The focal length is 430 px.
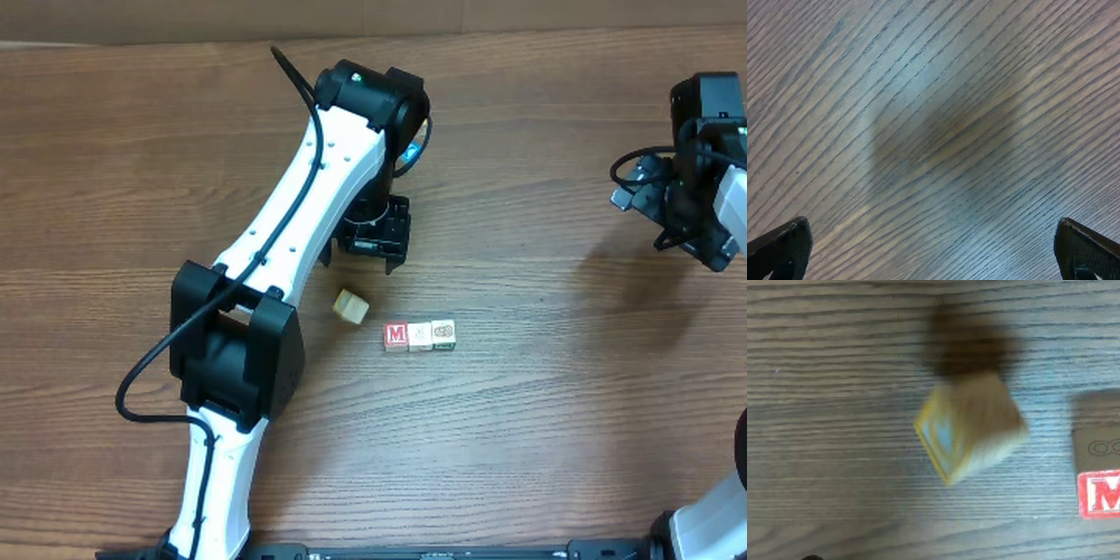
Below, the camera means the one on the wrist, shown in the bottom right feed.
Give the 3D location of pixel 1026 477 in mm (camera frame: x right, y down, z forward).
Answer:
(50, 30, 225)

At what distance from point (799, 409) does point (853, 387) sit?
34mm

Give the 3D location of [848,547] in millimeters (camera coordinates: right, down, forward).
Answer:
(-55, 84, 288)

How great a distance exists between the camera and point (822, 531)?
281 mm

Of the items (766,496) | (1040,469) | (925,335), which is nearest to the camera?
(925,335)

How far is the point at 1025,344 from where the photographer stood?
180 mm

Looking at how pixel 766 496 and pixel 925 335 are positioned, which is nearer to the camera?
pixel 925 335

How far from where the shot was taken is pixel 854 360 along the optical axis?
20.0cm

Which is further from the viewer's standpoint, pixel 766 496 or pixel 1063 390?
pixel 766 496

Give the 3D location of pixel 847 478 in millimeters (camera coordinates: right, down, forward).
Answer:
(-48, 33, 248)

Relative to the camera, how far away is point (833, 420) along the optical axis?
0.223 metres

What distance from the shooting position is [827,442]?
0.234 meters

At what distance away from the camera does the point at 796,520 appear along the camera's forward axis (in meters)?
0.279

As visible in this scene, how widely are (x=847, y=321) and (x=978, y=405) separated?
0.068 meters

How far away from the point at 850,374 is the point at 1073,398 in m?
0.103

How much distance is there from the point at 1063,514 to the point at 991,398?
103 mm

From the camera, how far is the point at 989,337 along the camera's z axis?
0.181m

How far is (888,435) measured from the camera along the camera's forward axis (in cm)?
22.4

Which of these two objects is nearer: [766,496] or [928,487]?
[928,487]

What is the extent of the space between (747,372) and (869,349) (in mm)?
64

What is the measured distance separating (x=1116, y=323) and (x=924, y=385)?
8.8 cm

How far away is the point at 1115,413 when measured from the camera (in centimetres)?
19.2

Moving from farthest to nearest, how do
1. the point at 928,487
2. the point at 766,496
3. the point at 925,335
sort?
1. the point at 766,496
2. the point at 928,487
3. the point at 925,335
